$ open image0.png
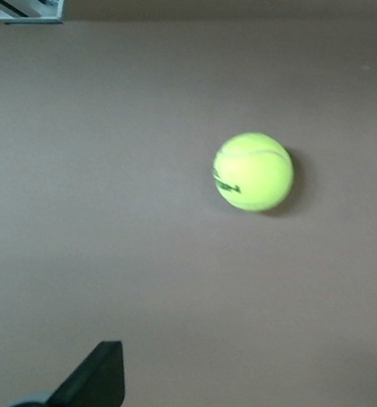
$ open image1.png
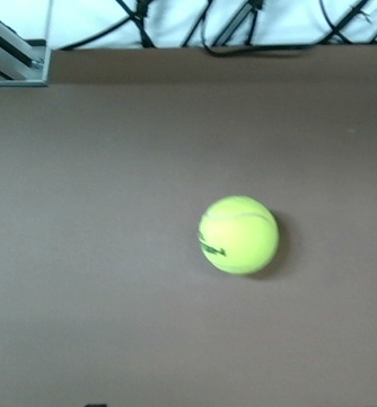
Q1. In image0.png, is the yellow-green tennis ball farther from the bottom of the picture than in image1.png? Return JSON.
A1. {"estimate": "yes"}

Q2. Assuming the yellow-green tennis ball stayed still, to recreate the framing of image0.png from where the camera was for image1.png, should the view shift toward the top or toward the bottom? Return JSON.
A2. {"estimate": "toward the bottom"}

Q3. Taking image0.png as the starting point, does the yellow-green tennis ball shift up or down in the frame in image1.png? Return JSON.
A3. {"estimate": "down"}

